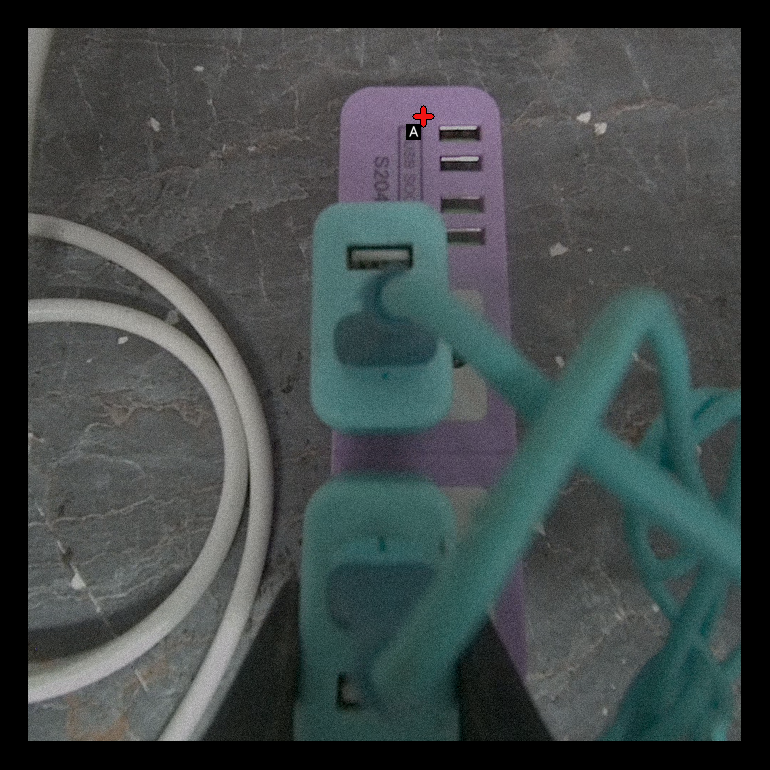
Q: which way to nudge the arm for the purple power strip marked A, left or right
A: right
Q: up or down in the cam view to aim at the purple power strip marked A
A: up
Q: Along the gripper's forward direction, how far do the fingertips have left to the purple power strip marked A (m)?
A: 0.096 meters
